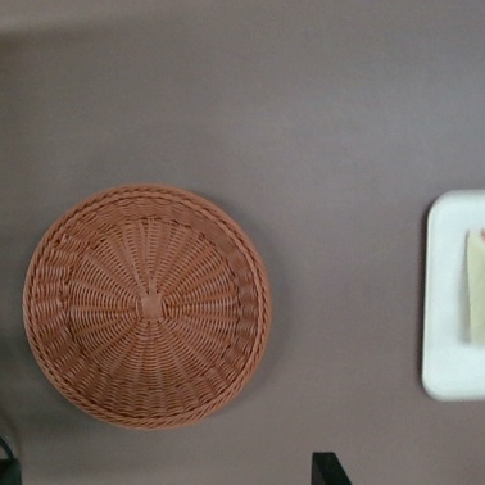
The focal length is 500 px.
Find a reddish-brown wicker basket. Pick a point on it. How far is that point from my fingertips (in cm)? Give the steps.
Where the fingertips would meet: at (194, 457), depth ≈ 16.3 cm
Reddish-brown wicker basket: at (146, 297), depth ≈ 62.6 cm
Ahead = object depth - fingertip depth = 62.6 - 16.3 = 46.3 cm
Right of the fingertips ≈ -9.4 cm
Down from the fingertips ≈ -5.3 cm
Distance = sqrt(ahead^2 + right^2 + down^2) = sqrt(46.3^2 + (-9.4)^2 + (-5.3)^2) = 47.5 cm
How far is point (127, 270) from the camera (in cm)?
62.0
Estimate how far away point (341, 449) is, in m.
0.68
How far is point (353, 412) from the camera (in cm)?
66.6
